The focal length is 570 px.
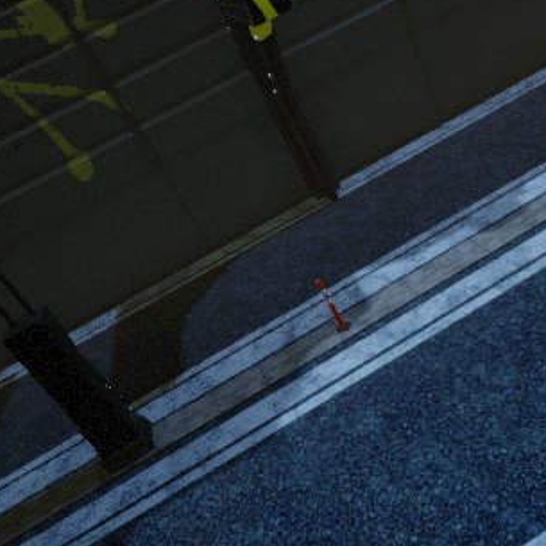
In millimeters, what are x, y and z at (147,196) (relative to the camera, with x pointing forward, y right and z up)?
(12029, -2524, 1660)

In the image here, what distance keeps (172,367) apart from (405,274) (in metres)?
4.11

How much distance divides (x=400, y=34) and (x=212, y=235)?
591 cm

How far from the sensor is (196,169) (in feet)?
39.3

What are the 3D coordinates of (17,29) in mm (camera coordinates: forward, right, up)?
(9998, -4426, 4293)

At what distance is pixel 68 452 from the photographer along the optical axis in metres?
9.53

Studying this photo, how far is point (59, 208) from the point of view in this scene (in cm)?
1158

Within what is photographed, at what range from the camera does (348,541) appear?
6.07 meters

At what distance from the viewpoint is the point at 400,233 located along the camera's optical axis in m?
9.82

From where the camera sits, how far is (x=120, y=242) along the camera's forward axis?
12.4 meters

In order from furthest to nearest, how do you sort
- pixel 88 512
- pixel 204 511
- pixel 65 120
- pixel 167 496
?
pixel 65 120
pixel 88 512
pixel 167 496
pixel 204 511

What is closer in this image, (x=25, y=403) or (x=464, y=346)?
(x=464, y=346)

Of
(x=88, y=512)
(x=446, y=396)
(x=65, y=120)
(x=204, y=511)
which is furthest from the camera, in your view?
(x=65, y=120)

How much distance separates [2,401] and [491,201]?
9687 mm

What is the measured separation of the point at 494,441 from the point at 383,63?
8450 mm

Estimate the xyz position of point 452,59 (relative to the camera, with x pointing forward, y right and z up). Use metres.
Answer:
(11.95, 4.03, 4.79)

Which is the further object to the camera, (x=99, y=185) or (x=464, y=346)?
(x=99, y=185)

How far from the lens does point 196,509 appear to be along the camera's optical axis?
24.2 feet

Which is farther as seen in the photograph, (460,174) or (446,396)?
(460,174)

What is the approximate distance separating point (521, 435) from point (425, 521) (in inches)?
50.7

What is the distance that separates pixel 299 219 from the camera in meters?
12.0

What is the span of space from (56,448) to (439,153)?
865 cm

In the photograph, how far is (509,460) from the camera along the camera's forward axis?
5791 mm
